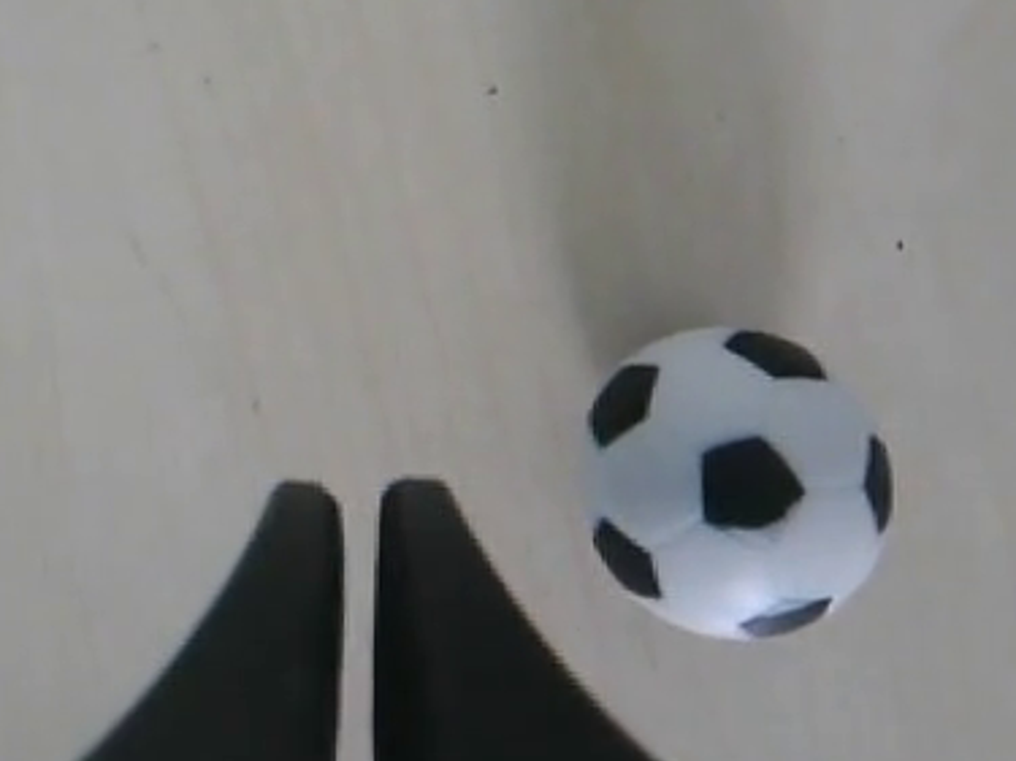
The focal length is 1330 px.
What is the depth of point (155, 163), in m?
0.172
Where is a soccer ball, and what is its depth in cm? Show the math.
Position in the image: (738, 467)
Opposite edges: (739, 331), (739, 637)
Apparent span = 637 - 331 = 306 px
Real span ≈ 3.3 cm
Distance from the camera = focal length · real span / apparent span = 1330 · 3.3 / 306 = 14.3 cm
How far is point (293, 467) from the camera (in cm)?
17.5
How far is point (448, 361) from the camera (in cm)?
17.3
